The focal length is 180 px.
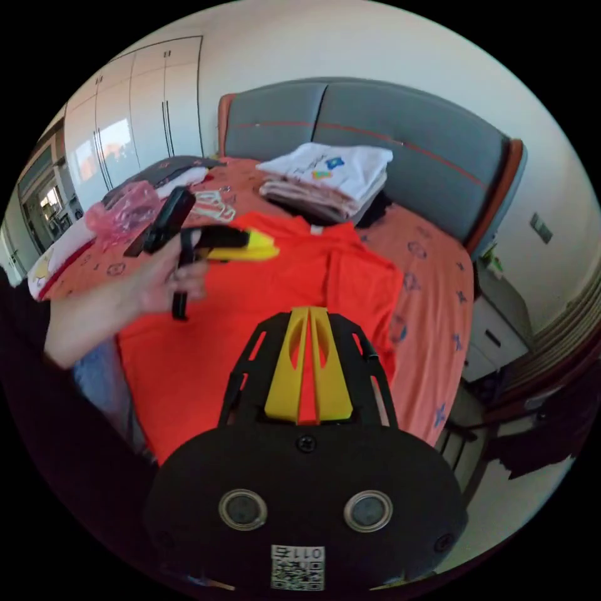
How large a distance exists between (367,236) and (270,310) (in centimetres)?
39.5

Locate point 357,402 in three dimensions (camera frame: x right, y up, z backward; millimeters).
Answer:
(23, -37, -60)

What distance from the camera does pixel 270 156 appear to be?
3.034ft

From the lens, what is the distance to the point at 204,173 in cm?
73.9

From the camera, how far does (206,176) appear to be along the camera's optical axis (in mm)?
775

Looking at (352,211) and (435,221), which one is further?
(435,221)

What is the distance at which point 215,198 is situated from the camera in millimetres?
588

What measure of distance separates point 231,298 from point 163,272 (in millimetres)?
172

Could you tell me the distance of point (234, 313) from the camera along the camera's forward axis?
12.51 inches

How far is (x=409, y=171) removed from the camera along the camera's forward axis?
0.562 meters

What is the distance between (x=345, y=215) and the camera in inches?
17.67

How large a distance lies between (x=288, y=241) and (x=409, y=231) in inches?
18.46

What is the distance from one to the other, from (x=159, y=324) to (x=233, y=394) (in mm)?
335

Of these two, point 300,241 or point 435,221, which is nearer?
point 300,241

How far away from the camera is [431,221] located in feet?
2.088

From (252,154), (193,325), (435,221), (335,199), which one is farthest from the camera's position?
(252,154)

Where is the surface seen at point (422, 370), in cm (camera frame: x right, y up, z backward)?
(23.6, -12.0, -27.4)

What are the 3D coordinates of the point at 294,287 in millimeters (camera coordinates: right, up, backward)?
(-7, 39, -354)

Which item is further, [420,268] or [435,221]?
[435,221]

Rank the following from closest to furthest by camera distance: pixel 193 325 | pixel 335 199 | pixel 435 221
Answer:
1. pixel 193 325
2. pixel 335 199
3. pixel 435 221

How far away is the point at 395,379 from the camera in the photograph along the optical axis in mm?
265

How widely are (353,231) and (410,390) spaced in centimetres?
40.3

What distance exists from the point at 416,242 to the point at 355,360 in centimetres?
63.4
